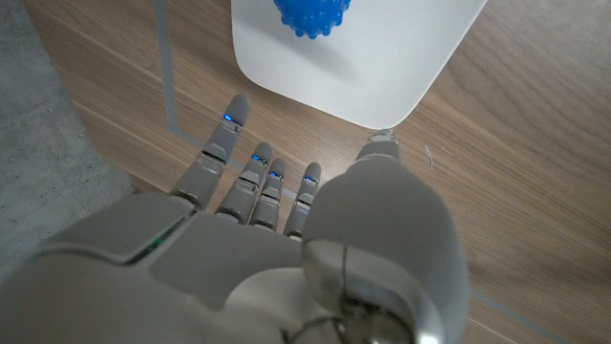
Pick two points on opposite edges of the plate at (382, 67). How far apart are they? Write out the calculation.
True span ~ 20.8 cm
Edges: (238, 64), (445, 64)
Span in pixels = 445 - 238 = 207 px
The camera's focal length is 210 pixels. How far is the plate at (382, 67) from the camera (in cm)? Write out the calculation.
Distance = focal length * true span / span in pixels = 210 * 20.8 / 207 = 21.1 cm
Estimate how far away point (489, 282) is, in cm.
40.7
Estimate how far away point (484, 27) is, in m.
0.179
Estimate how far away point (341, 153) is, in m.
0.310
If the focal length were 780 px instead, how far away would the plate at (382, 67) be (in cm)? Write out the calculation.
Distance = focal length * true span / span in pixels = 780 * 20.8 / 207 = 78.4 cm
